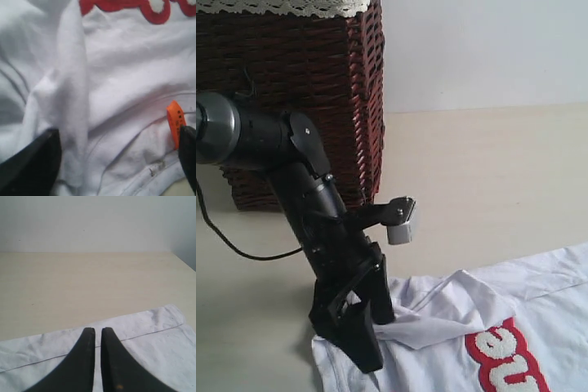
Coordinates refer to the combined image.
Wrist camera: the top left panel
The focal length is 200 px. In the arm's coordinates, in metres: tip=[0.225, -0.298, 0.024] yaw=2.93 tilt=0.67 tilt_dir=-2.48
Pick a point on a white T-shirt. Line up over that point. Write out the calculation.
White T-shirt: at (150, 69)
Going straight down, the gripper lands at: (101, 138)
Error right in the image ≈ 0.045 m
Error up in the image ≈ 0.056 m
Image right, in the arm's axes = (cos(yaw), sin(yaw)) = (cos(2.93), sin(2.93)) = (-0.978, 0.210)
Image up, in the arm's axes = (-sin(yaw), cos(yaw)) = (-0.210, -0.978)
Move = error right * image right + error up * image up = 0.045 * (-0.978, 0.210) + 0.056 * (-0.210, -0.978) = (-0.056, -0.045) m
Goal = tip + move = (0.225, -0.298) + (-0.056, -0.045) = (0.169, -0.343) m
Distance to move = sqrt((-0.056)^2 + (-0.045)^2) = 0.072 m
Lined up before moving (within 0.02 m)? 0.072 >= 0.02, so no
